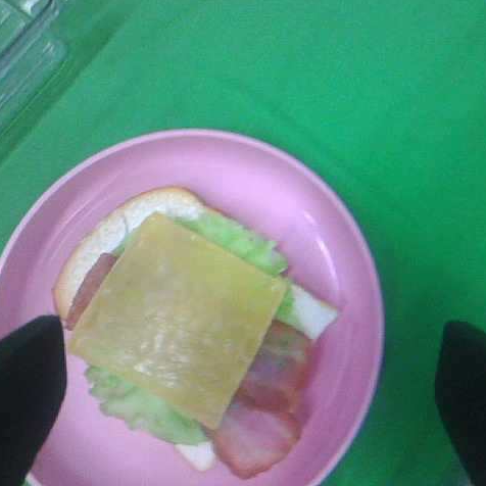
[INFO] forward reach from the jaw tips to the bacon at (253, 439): 102 mm
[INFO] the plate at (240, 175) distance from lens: 304 mm
